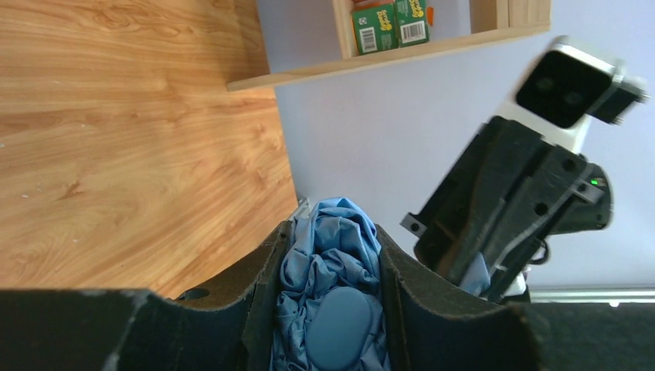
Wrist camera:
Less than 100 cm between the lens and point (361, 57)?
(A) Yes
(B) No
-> A
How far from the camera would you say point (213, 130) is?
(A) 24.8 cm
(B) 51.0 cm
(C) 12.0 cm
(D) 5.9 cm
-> B
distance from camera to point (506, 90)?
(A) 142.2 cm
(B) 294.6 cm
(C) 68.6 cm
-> C
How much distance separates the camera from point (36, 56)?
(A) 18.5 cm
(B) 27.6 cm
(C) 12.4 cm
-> B
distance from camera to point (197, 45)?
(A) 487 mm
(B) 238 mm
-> A
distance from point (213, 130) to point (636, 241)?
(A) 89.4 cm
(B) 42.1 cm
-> A
